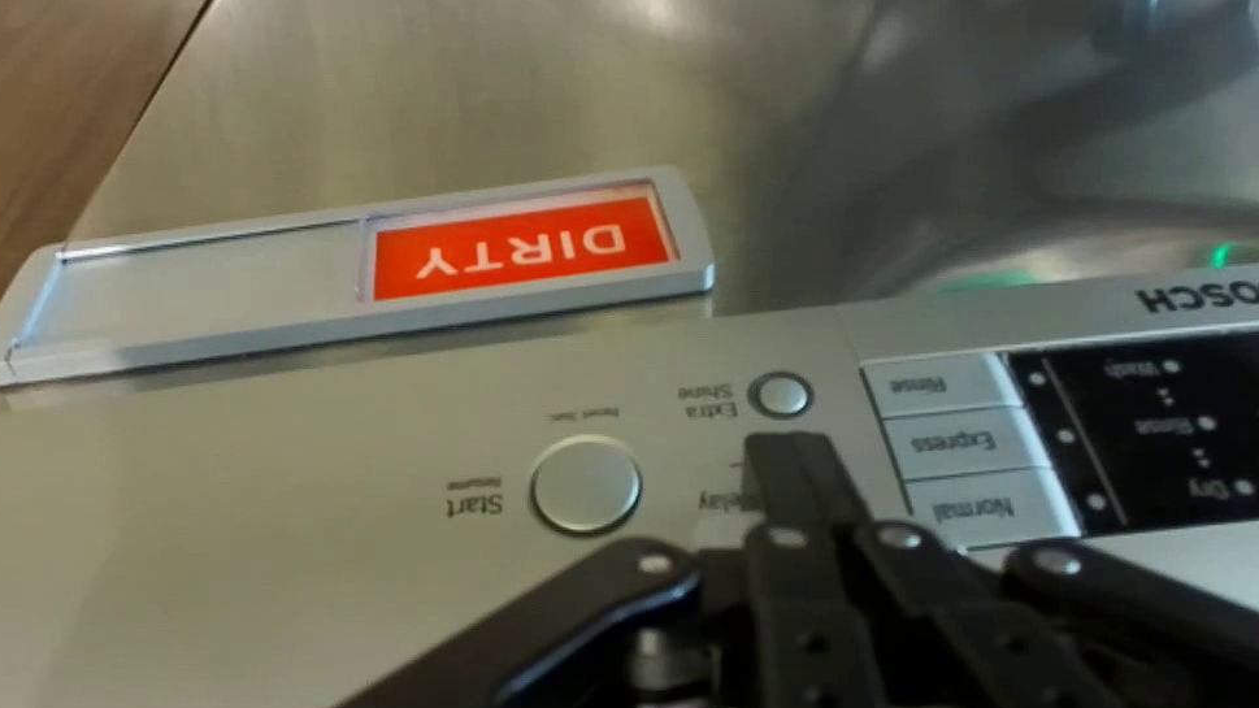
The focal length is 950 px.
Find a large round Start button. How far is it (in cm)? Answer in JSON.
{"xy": [584, 490], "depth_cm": 18.3}
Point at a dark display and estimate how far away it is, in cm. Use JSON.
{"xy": [1242, 425], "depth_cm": 18.8}
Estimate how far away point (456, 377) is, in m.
0.208
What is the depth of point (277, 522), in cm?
18.6
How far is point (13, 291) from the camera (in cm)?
24.2
